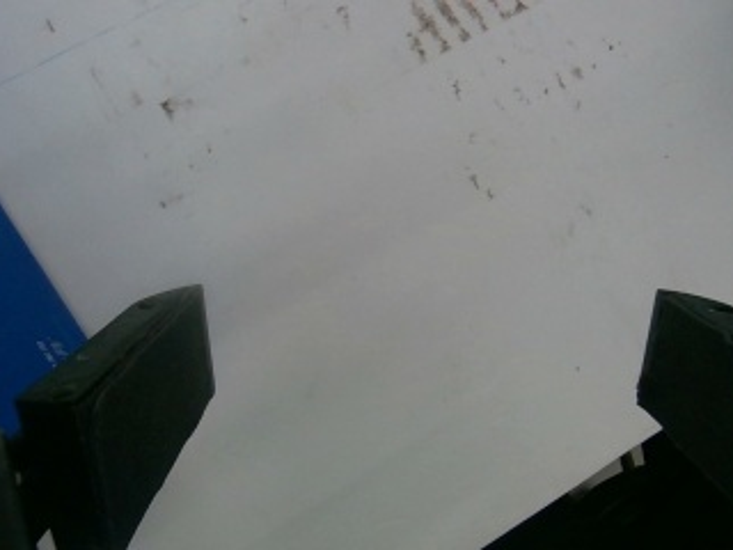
farther from viewpoint pixel x=718, y=140 vs pixel x=186, y=104: Pixel x=718, y=140.
measured distance pixel x=505, y=305 to pixel x=186, y=104: 17.6 centimetres.
pixel x=553, y=438 camera range: 25.1 centimetres.
distance camera to pixel x=365, y=30: 23.1 centimetres.
distance from camera to pixel x=505, y=305: 24.5 centimetres.
Distance (pixel x=445, y=376, pixel x=35, y=496): 19.9 centimetres.
proximity winner pixel x=445, y=376 vs pixel x=35, y=496: Pixel x=35, y=496.
